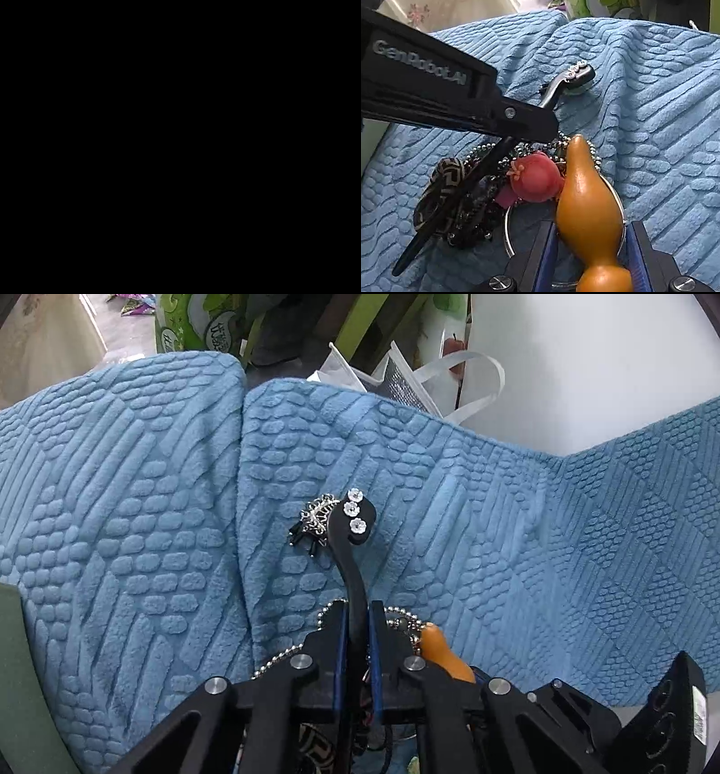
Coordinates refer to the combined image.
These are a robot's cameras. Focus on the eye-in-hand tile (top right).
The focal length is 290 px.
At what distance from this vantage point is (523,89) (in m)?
0.202

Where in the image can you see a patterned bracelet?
(447,174)

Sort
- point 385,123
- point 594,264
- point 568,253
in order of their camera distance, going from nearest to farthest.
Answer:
point 594,264 < point 568,253 < point 385,123

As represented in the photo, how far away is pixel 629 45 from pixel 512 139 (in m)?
0.117

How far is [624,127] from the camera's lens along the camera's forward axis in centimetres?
16.3

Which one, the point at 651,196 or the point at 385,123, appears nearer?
the point at 651,196

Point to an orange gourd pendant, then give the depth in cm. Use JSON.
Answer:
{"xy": [589, 203], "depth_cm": 11.1}

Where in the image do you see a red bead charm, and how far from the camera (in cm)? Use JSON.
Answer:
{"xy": [536, 178], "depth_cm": 13.2}

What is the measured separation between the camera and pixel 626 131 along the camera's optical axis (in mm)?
161

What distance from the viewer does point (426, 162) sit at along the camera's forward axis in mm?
204

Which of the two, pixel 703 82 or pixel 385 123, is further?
pixel 385 123

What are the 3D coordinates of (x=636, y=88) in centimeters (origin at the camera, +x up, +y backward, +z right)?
(3.9, -17.8, 6.2)

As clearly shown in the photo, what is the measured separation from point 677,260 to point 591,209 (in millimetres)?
51

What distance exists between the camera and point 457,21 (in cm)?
62.3

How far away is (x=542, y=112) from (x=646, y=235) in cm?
8.2

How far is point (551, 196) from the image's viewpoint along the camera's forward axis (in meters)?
0.136

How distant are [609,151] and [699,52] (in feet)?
0.362

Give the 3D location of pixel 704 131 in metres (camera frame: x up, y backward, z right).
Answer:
(0.009, -0.145, 0.094)

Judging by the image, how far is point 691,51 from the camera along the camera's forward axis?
0.599 feet

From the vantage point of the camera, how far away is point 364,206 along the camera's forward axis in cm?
20.5
